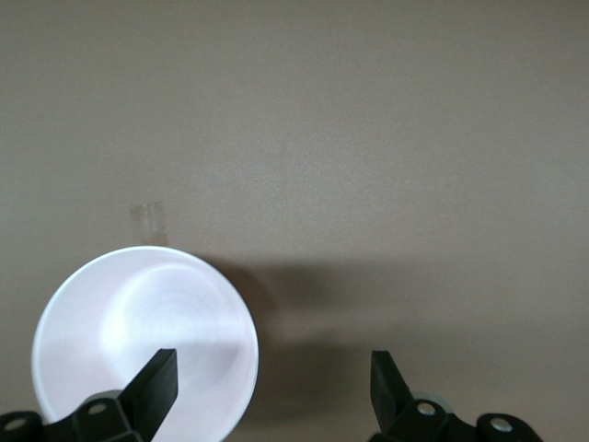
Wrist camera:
### Is the white bowl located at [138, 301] on the gripper's right or left side?
Pretty sure it's left.

### Advance the TCP 0.17 m along its approach direction: would it remain short of the white bowl?
No.

